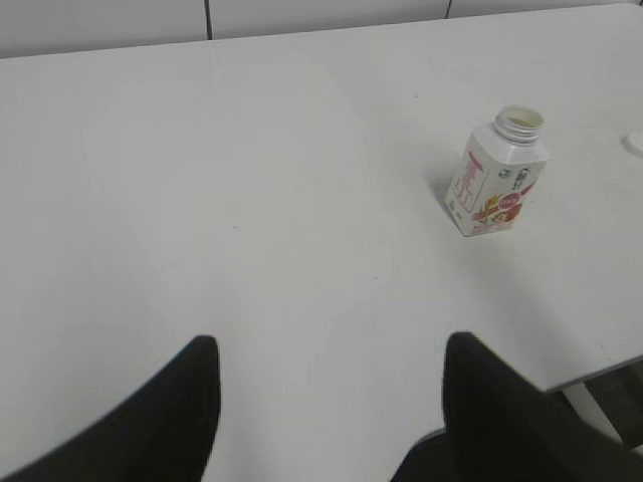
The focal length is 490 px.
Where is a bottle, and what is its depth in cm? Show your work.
Location: (505, 156)
Opposite edges: (464, 154), (530, 189)
Size in the image = √((530 - 464)² + (189 - 154)²) = 75 px
True size ≈ 5.5 cm
Distance from the camera = focal length · true size / size in the image = 490 · 5.5 / 75 = 35.9 cm
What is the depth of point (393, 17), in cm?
65.2
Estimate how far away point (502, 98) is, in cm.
53.7
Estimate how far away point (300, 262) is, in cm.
36.7
